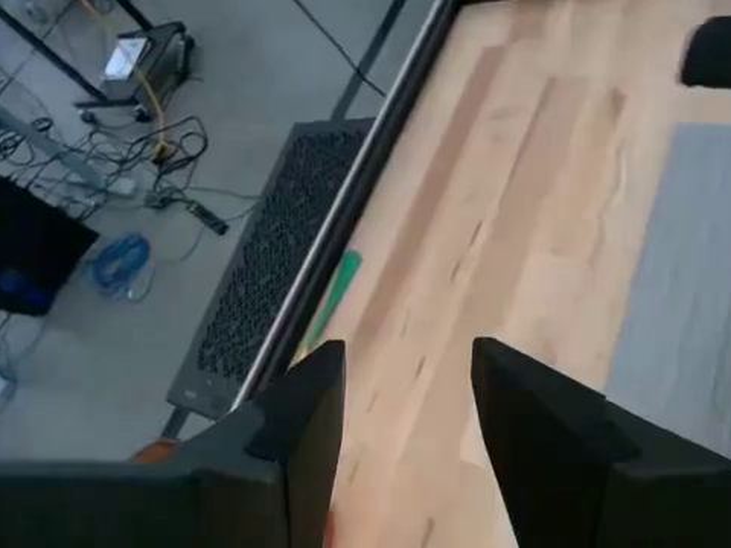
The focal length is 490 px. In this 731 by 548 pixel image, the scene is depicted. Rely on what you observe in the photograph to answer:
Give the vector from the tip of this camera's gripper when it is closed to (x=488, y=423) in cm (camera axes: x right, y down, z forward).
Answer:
(1.4, 0.9, -1.3)

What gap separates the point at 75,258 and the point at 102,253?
14.7cm

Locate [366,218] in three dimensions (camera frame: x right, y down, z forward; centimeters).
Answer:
(0.1, -5.8, 51.4)

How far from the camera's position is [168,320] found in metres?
1.826

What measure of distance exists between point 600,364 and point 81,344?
2.127m

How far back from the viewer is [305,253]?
2.730 feet

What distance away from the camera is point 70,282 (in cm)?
224.2

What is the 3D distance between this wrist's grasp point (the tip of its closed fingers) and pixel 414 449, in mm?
298

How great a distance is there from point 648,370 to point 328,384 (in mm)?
327

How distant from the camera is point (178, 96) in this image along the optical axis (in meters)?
2.606

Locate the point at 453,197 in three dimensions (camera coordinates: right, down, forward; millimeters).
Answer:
(85, -74, 478)

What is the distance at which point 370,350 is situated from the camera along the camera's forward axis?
1.442 ft

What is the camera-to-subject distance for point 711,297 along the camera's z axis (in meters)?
0.338

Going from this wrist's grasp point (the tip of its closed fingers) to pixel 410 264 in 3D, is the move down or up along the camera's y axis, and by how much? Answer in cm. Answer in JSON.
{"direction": "up", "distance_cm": 2.9}

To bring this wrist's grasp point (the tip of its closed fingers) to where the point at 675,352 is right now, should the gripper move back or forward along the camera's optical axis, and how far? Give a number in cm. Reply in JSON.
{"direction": "forward", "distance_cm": 22.3}

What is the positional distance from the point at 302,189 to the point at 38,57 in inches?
122.91

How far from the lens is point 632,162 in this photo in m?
0.411

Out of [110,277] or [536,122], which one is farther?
[110,277]

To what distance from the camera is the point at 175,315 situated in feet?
5.949

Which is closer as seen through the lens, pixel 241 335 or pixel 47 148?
pixel 241 335

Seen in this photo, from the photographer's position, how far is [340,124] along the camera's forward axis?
3.112 ft

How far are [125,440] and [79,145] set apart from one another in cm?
178.4

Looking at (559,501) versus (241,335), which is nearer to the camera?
(559,501)

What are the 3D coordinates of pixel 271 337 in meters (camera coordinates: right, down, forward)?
(-0.091, 0.061, 0.478)

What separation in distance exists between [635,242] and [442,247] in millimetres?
158

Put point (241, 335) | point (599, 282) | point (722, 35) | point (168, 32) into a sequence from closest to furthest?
point (722, 35), point (599, 282), point (241, 335), point (168, 32)

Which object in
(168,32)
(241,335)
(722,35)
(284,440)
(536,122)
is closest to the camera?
(284,440)
